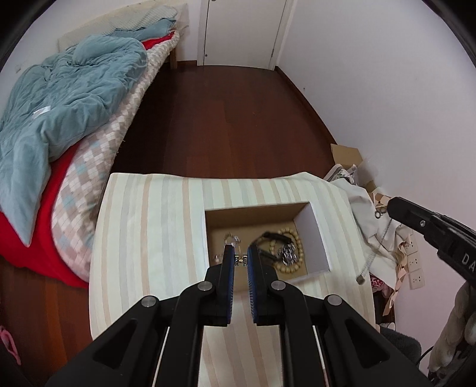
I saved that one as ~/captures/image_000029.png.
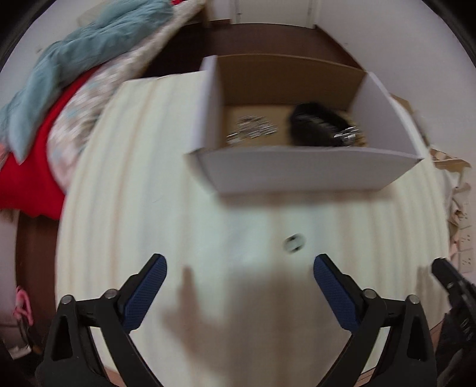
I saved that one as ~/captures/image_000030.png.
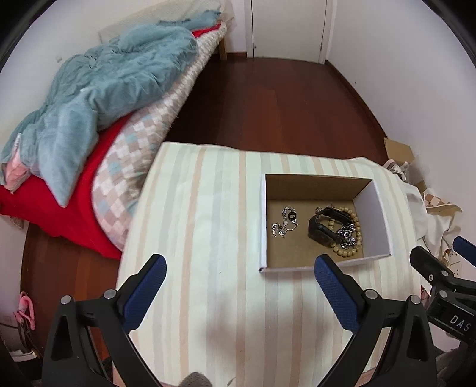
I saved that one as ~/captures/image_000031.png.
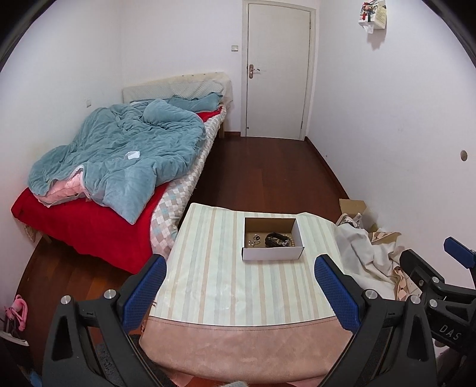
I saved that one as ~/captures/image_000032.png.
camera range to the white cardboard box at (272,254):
521 millimetres
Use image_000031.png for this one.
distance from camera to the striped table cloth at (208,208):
298 millimetres
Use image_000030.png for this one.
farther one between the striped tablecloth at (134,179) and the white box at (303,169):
the striped tablecloth
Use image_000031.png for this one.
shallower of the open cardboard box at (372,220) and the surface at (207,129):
the open cardboard box at (372,220)
